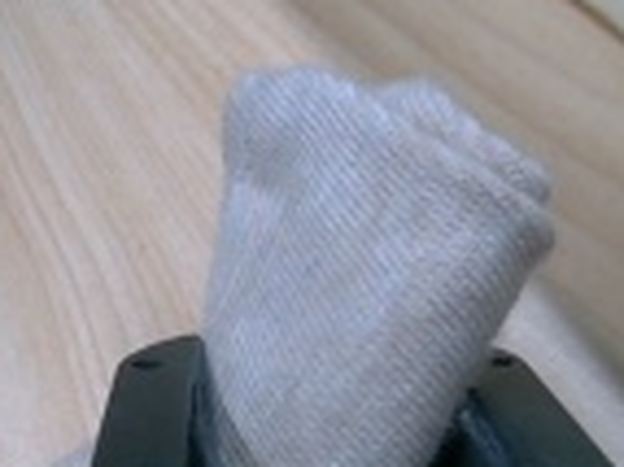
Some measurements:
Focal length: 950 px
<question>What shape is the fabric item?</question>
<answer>It is a roughly rectangular folded bundle with rounded, soft edges.</answer>
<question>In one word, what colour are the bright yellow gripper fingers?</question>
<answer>Black</answer>
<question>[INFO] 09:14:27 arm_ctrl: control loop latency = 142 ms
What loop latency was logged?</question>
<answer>142 ms</answer>
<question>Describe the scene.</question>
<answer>A folded piece of light grey knitted fabric, which looks like a sock, is held between two dark gripper fingers. Behind it is a light wooden surface with visible grain. The image is somewhat blurry.</answer>
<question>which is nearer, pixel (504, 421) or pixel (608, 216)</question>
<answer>Pixel (504, 421).</answer>
